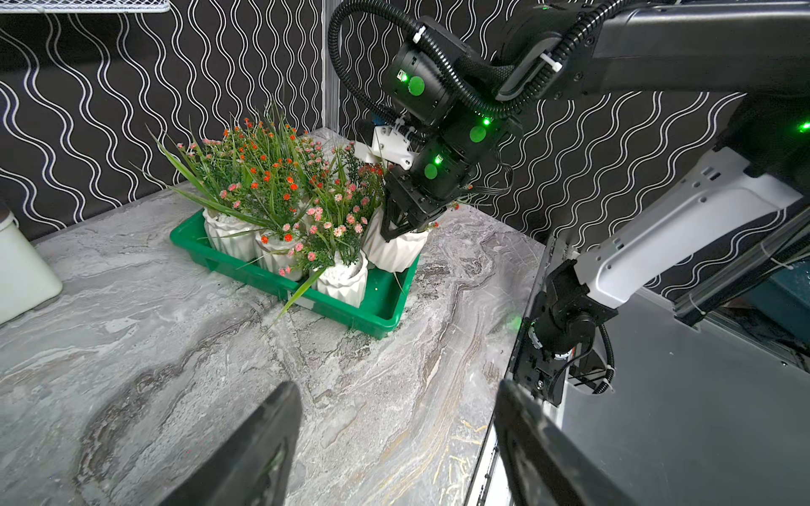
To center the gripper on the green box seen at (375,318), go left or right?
left

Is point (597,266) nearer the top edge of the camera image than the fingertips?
yes

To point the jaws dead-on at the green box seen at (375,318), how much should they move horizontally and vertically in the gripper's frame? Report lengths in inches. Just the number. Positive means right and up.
(-1.3, -7.3)

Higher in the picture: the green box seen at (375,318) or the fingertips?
the green box seen at (375,318)

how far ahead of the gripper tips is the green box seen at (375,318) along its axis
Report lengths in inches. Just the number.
9.7

